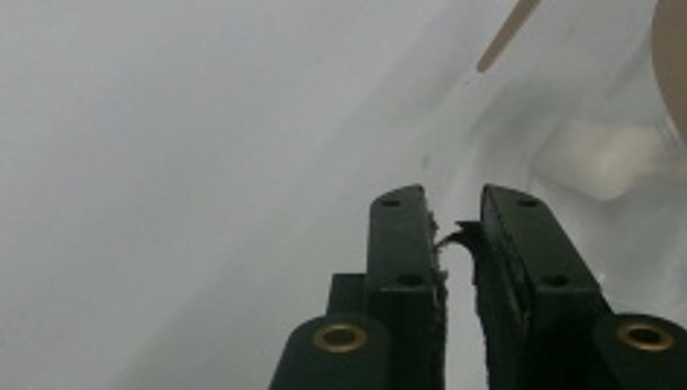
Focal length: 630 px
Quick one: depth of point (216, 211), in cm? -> 18.9 cm.
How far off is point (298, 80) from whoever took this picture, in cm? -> I'd say 21.3 cm.
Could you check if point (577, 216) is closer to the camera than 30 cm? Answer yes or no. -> Yes.
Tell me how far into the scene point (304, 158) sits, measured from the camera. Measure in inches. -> Looks like 7.9 in.
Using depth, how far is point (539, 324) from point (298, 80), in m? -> The distance is about 0.149 m.
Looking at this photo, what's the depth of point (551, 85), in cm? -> Close to 22.9 cm.
